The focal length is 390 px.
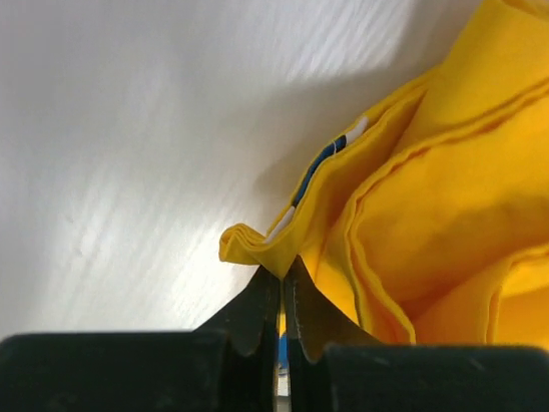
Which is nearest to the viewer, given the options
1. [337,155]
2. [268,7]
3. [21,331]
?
[268,7]

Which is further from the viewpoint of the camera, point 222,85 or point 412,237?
point 412,237

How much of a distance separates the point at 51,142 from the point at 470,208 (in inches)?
5.67

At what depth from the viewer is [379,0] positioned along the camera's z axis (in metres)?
0.109

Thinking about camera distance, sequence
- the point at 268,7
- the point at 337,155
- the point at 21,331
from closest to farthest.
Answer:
the point at 268,7
the point at 337,155
the point at 21,331

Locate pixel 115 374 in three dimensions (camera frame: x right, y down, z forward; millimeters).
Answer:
(-13, 14, 31)

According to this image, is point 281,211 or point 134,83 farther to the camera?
point 281,211

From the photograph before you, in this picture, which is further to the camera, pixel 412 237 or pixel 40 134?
pixel 412 237

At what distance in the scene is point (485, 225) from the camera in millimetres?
141

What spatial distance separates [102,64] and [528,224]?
0.152 m

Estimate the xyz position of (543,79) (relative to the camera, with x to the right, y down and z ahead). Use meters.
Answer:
(0.080, -0.037, 0.114)

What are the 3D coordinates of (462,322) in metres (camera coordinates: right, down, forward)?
(0.070, 0.044, 0.144)

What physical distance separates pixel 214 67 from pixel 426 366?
0.105m

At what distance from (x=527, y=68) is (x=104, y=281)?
176 millimetres

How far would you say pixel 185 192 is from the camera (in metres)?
0.146

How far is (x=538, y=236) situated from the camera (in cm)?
14.2

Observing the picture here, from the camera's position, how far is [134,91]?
118 mm

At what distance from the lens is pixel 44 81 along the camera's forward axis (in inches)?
4.44

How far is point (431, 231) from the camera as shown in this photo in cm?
14.3

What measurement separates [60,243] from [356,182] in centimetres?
11.7

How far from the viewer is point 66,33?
105mm

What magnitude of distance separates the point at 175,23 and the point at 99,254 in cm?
9.9

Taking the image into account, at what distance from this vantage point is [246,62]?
4.59 inches
